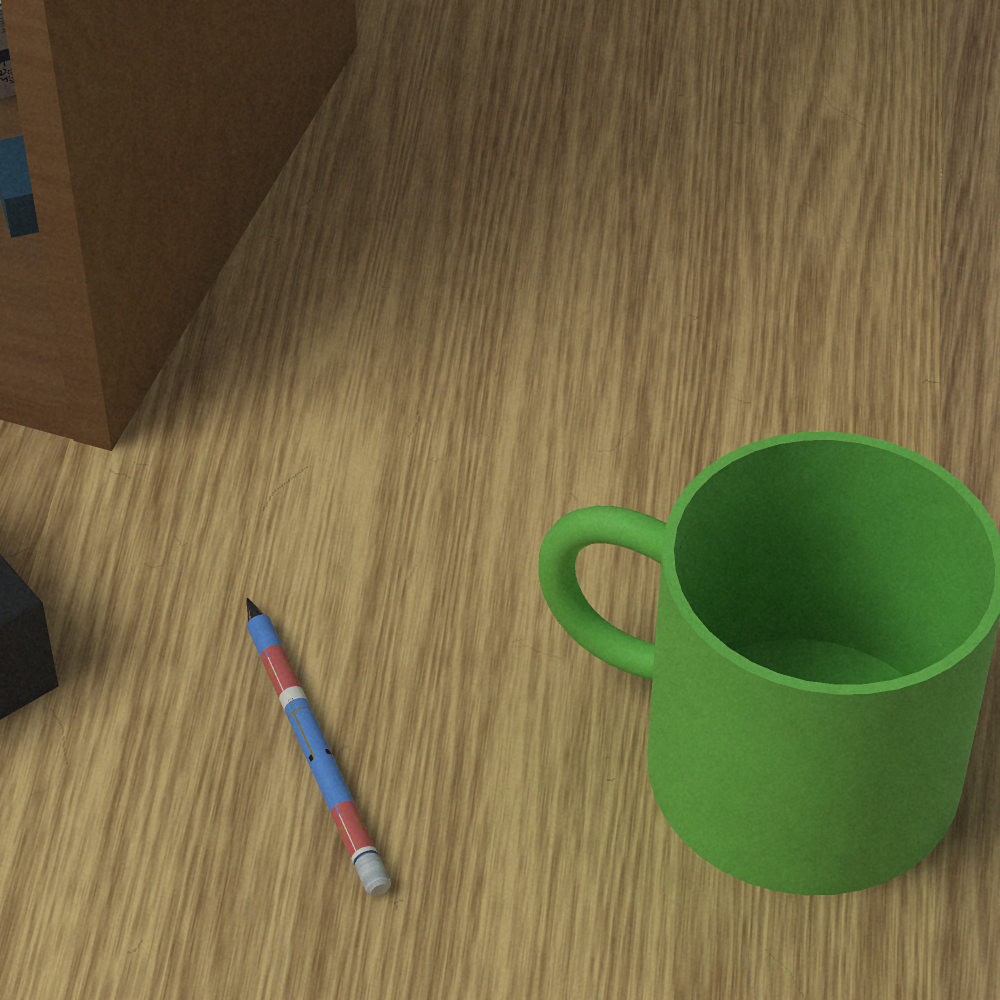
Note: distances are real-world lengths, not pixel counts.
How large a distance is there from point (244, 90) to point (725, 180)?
0.538ft

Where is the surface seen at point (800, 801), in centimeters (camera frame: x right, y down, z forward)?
(7.6, 7.6, 70.1)

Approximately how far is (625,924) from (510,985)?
35 millimetres

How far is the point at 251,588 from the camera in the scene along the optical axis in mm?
801

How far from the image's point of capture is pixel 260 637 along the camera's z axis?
0.781m

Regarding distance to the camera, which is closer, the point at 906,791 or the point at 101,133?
the point at 906,791

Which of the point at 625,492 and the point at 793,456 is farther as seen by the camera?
the point at 625,492

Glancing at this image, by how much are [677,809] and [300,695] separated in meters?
0.110

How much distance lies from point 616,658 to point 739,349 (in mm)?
149

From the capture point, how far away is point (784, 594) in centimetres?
76.9

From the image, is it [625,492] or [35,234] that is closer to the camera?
[625,492]

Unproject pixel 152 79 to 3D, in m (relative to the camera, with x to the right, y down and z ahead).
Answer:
(-0.099, -0.120, 0.792)

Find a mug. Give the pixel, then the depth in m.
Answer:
(813, 605), 0.772 m

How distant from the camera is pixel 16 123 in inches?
36.06

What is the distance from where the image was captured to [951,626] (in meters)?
0.740

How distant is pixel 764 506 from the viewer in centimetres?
73.8

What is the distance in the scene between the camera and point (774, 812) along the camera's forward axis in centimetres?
70.8

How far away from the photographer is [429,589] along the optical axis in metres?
0.801
